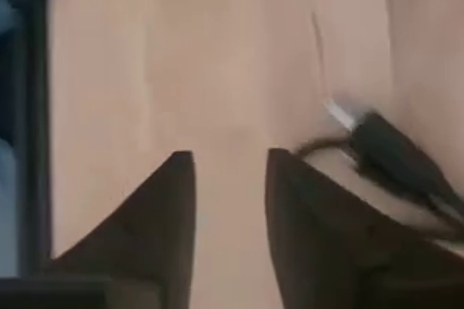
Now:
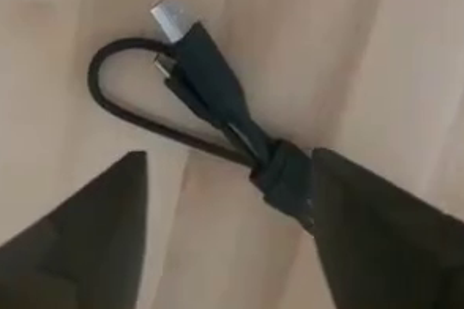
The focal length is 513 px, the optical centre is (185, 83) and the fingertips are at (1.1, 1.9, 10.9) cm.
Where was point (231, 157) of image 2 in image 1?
[451, 239]
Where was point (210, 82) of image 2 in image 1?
[398, 161]
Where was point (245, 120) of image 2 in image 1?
[449, 194]
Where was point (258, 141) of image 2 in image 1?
out of view
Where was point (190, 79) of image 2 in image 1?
[377, 161]
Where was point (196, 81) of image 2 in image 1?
[383, 161]
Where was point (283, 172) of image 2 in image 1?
out of view
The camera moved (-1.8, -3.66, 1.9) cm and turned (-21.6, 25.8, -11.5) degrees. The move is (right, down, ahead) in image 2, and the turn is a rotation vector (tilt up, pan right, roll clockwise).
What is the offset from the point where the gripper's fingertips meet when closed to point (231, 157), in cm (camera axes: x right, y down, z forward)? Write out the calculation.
Same point in image 1: (451, 239)
Lens distortion: small
With the camera's turn undone = (451, 239) rotated by (21.6, -25.8, 11.5) degrees = (181, 54)
Shift in y = 54 − 157 = -103 px
Pixels from centre = 54 − 83 = -29 px
Depth = (focal length × move down − pixels from centre × move ahead) / shift = (513 × (-3.66) − (-29) × 1.9) / (-103) = (-1877.58 − (-55.1)) / (-103) = -1822.48 / (-103) = 17.7 cm
Right of the camera = (x − centre x) × depth / focal length = (231 − 185) × 17.7 / 513 = 1.6 cm
Down from the camera = (y − centre y) × depth / focal length = (157 − 83) × 17.7 / 513 = 2.6 cm
From the fingertips = (right, down, depth) − fingertips = (1.6, 2.6, 17.7) − (1.1, 1.9, 10.9) = (0.5, 0.7, 6.8) cm
Would closing now pinch that exact spot? no
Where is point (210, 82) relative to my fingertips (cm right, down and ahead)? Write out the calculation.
Same point in image 1: (398, 161)
Lens distortion: small
With the camera's turn undone = (398, 161) rotated by (21.6, -25.8, 11.5) degrees = (156, -20)
Shift in y = -20 − 82 = -102 px
Pixels from centre = -20 − 83 = -103 px
Depth = (focal length × move down − pixels from centre × move ahead) / shift = (513 × (-3.66) − (-103) × 1.9) / (-102) = (-1877.58 − (-195.7)) / (-102) = -1681.88 / (-102) = 16.5 cm
Right of the camera = (x − centre x) × depth / focal length = (210 − 185) × 16.5 / 513 = 0.8 cm
Down from the camera = (y − centre y) × depth / focal length = (82 − 83) × 16.5 / 513 = 0.0 cm
From the fingertips = (right, down, depth) − fingertips = (0.8, 0.0, 16.5) − (1.1, 1.9, 10.9) = (-0.3, -1.9, 5.6) cm
Would closing now pinch that exact spot? no
